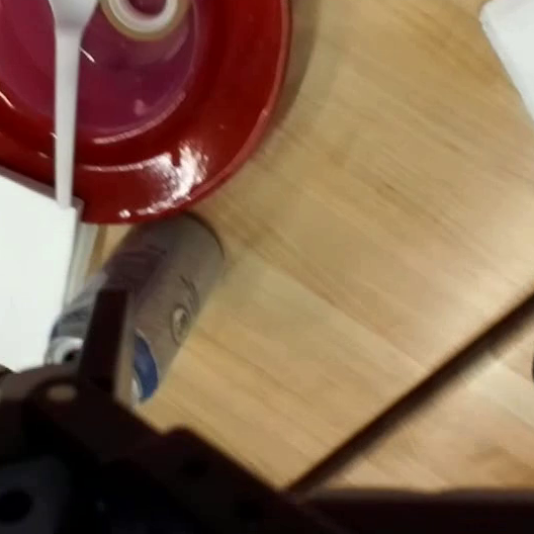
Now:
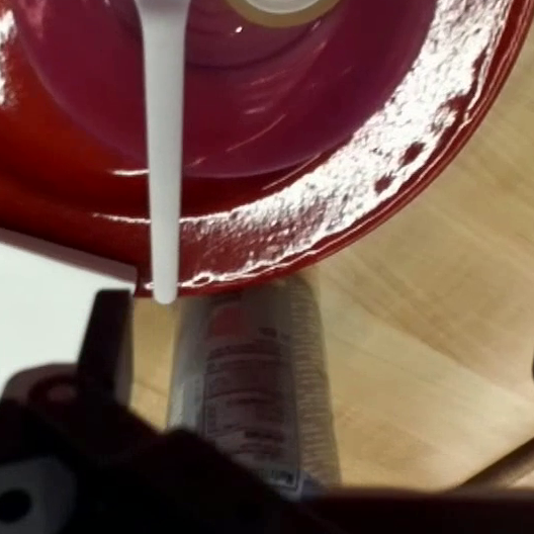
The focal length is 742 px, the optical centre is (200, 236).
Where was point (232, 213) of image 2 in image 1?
[140, 166]
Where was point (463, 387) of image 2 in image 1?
[346, 330]
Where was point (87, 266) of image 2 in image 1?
[50, 195]
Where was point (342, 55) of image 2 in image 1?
[195, 59]
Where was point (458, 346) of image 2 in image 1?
[333, 292]
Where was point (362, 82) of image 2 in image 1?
[208, 78]
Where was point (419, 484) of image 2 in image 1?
[332, 419]
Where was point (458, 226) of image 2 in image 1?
[309, 190]
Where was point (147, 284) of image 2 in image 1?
[91, 213]
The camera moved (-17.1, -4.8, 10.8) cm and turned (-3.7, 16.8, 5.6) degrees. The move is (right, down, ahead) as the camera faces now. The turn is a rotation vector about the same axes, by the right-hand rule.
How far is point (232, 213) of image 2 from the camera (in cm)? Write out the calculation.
Match in image 1: (140, 166)
Lens distortion: small
Corrected for the turn = (140, 166) rotated by (3.7, -16.8, -5.6) degrees = (-102, 128)
Shift in x = -102 − 232 = -334 px
Pixels from centre = -102 − 200 = -302 px
Depth = (focal length × move right − pixels from centre × move ahead) ÷ shift = (742 × (-17.1) − (-302) × 10.8) ÷ (-334) = (-12688.2 − (-3261.6)) ÷ (-334) = -9426.6 ÷ (-334) = 28.2 cm
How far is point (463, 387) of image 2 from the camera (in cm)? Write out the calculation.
Match in image 1: (346, 330)
Lens distortion: small
Corrected for the turn = (346, 330) rotated by (3.7, -16.8, -5.6) degrees = (132, 277)
Shift in x = 132 − 463 = -331 px
Pixels from centre = 132 − 200 = -68 px
Depth = (focal length × move right − pixels from centre × move ahead) ÷ shift = (742 × (-17.1) − (-68) × 10.8) ÷ (-331) = (-12688.2 − (-734.4)) ÷ (-331) = -11953.8 ÷ (-331) = 36.1 cm
